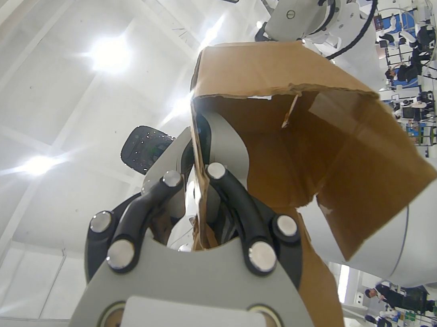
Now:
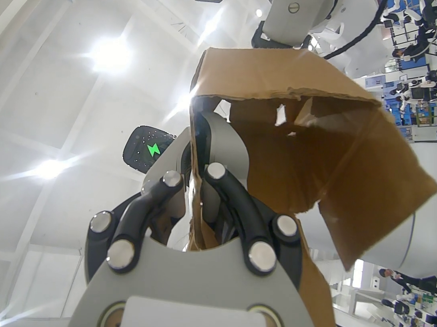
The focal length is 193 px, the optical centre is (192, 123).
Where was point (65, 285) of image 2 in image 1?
[46, 286]
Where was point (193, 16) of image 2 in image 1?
[194, 23]
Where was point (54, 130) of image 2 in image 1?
[46, 125]
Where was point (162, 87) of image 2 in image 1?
[159, 90]
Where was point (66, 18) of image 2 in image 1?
[68, 15]
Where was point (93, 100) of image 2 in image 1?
[89, 98]
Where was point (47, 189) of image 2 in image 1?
[34, 186]
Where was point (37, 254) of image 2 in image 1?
[19, 252]
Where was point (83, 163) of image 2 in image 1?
[73, 161]
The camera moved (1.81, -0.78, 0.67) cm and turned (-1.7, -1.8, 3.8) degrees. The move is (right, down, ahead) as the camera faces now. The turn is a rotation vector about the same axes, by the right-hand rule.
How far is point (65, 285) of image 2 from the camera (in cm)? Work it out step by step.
Match in image 1: (46, 286)
Lens distortion: too large to triangulate
Depth by eye ~ 376.8 cm
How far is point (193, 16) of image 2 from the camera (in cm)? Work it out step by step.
Match in image 1: (194, 23)
Lens distortion: small
Corrected for the turn = (194, 23) rotated by (1.7, 1.8, -3.8) degrees = (193, 15)
Shift in y = 15 - 16 = -1 px, too small to triangulate
Depth by eye ~ 447.9 cm
